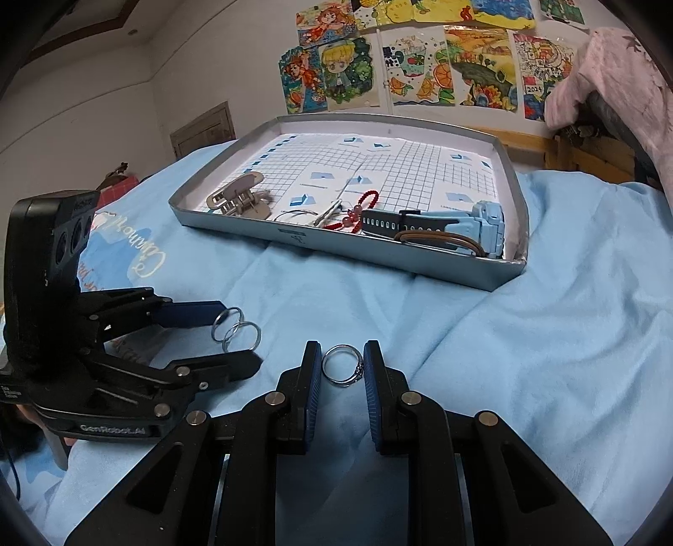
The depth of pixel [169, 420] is 0.08 meters.
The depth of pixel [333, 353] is 0.13 meters.
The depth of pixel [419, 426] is 0.06 meters.
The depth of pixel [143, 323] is 0.14 meters.
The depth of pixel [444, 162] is 0.26 meters.
